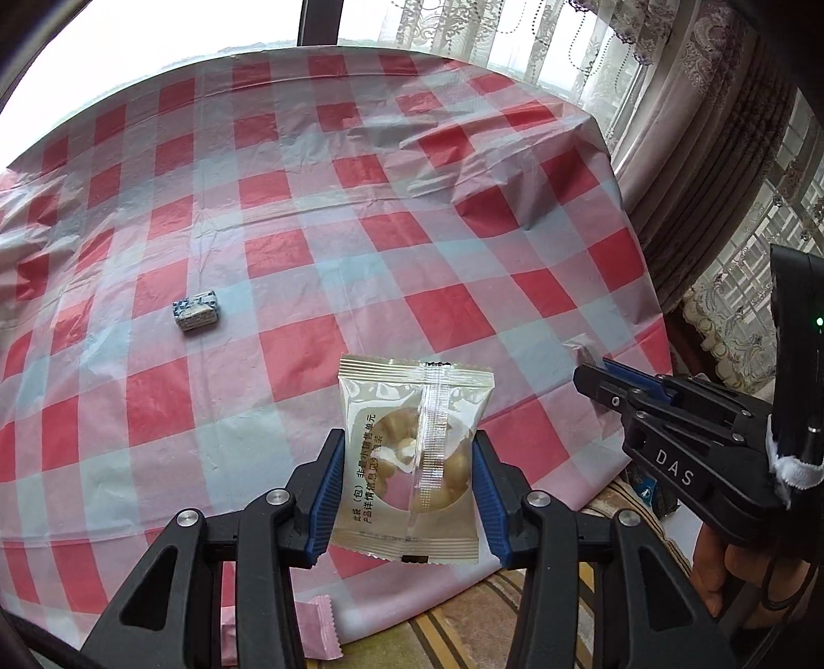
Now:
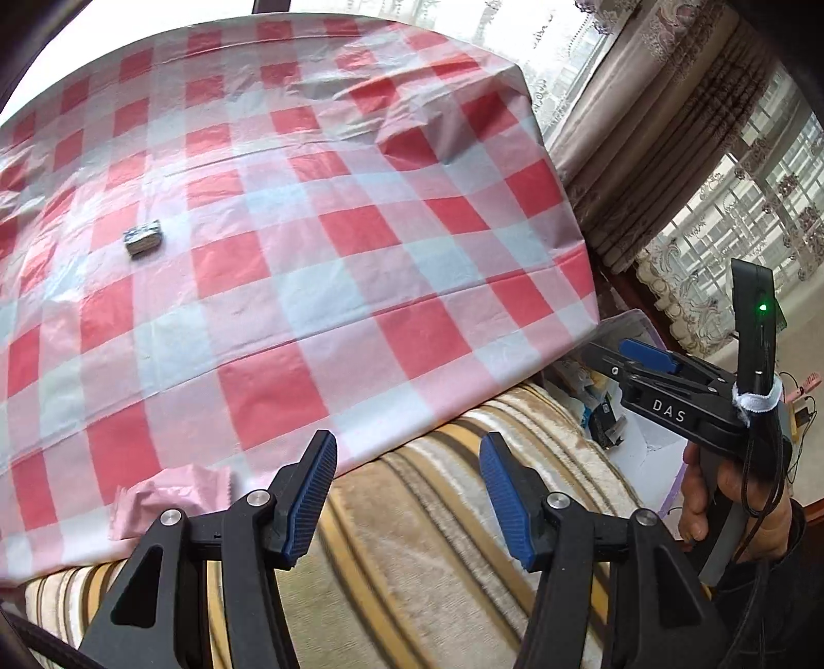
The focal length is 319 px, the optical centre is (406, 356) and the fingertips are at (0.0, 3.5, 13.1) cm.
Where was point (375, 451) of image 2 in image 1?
[471, 579]
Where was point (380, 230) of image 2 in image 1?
[473, 317]
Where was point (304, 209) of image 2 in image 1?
[387, 288]
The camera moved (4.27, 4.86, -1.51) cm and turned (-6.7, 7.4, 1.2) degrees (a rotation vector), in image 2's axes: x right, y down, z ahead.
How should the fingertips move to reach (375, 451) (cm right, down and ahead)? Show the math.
Match in image 1: (471, 579)
Lens distortion: too large to triangulate
Depth ≈ 17.6 cm
Right of the camera ≈ -1.8 cm
Down from the camera ≈ 5.5 cm
Offset = (right, down, depth) - fingertips = (-1.8, 5.5, 17.6) - (0.0, 3.5, 13.1) = (-1.8, 2.0, 4.5) cm
Between the fingers? no
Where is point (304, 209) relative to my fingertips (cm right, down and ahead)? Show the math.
Match in image 1: (387, 288)
Lens distortion: too large to triangulate
Depth ≈ 24.9 cm
Right of the camera ≈ -8.9 cm
Down from the camera ≈ -12.9 cm
Offset = (right, down, depth) - fingertips = (-8.9, -12.9, 24.9) - (0.0, 3.5, 13.1) = (-8.9, -16.4, 11.8) cm
Between the fingers? no
